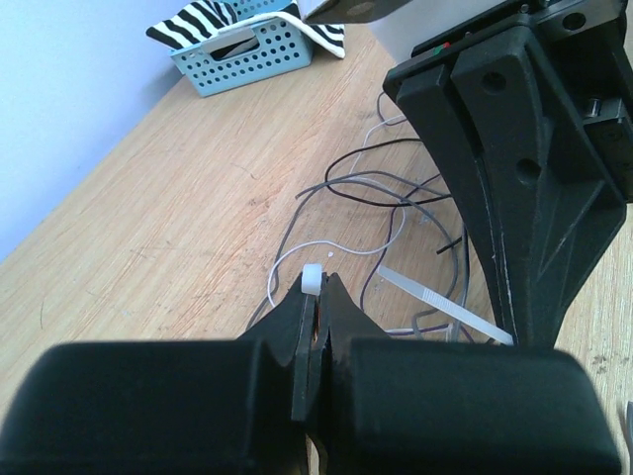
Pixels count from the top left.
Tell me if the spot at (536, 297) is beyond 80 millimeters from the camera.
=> yes
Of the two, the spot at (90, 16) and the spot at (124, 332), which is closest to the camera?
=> the spot at (124, 332)
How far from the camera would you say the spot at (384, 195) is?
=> 351 millimeters
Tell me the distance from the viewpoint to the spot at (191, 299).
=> 353 millimeters
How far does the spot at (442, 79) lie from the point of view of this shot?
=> 135 millimeters
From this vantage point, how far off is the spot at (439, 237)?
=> 301 millimeters
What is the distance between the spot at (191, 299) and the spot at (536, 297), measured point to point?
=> 288 millimeters
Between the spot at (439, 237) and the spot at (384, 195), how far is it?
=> 72 millimeters
